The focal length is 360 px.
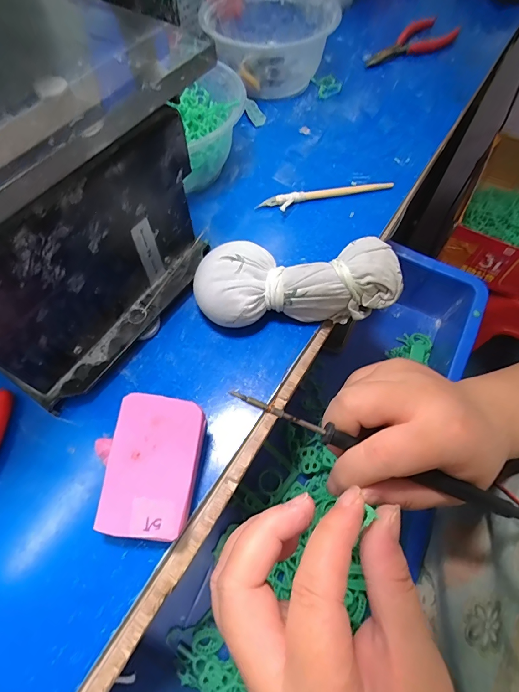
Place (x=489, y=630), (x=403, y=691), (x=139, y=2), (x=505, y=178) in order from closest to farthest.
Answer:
(x=403, y=691) < (x=139, y=2) < (x=489, y=630) < (x=505, y=178)

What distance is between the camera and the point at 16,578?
0.630ft

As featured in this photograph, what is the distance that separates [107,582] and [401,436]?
16.8 centimetres

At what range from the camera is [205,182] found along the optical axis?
0.314 metres

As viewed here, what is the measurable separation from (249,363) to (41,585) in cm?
16.6

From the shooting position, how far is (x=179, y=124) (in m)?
0.196

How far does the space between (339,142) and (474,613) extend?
1.261ft

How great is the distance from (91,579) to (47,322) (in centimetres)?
13.7

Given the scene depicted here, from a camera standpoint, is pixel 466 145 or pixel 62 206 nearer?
pixel 62 206

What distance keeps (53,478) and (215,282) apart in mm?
152

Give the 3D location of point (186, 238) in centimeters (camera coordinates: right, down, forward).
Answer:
(-5.4, -7.9, 26.7)

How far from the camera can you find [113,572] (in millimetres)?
192

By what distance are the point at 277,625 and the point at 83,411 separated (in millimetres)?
166

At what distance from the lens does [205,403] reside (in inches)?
9.26

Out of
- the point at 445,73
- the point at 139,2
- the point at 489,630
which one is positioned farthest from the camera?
the point at 445,73

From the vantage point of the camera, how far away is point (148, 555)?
194mm

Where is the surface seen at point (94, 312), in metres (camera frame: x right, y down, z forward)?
(-0.100, -0.021, 0.222)

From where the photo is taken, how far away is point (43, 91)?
0.413 feet

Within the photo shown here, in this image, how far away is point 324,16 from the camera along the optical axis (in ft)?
1.218

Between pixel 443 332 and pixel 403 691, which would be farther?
pixel 443 332

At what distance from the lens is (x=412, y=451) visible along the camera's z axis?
0.164 metres

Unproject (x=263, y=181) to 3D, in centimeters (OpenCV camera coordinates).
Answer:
(0.3, -14.8, 32.7)

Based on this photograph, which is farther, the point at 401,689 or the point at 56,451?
the point at 56,451
